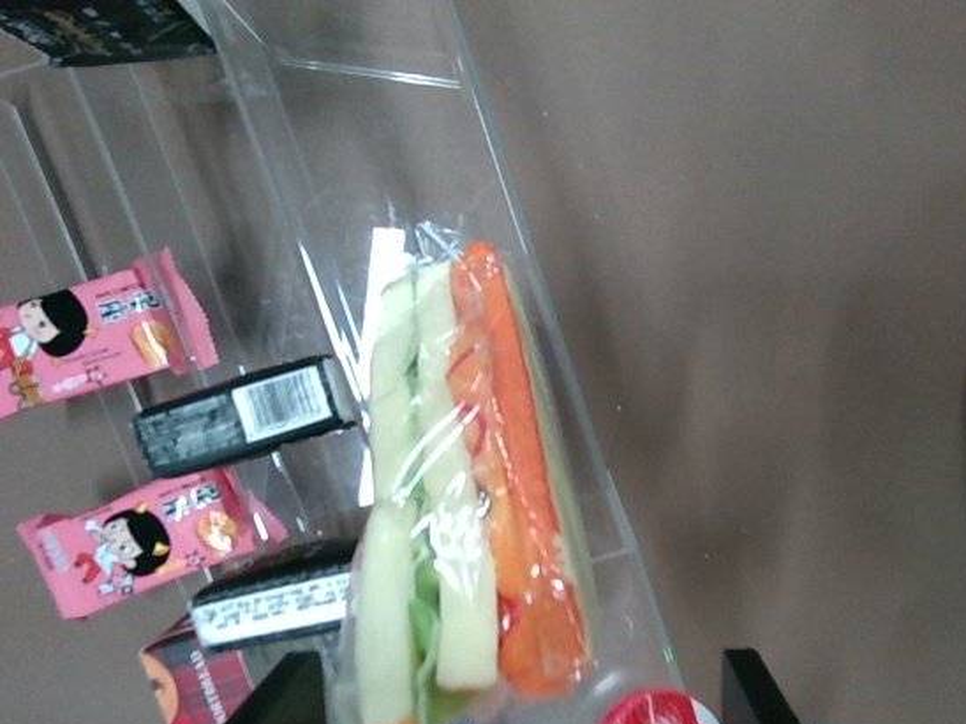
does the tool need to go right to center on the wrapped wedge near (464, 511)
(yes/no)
No.
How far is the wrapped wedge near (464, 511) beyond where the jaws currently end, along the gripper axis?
Around 17 millimeters.
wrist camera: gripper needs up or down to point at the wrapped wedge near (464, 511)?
Up.
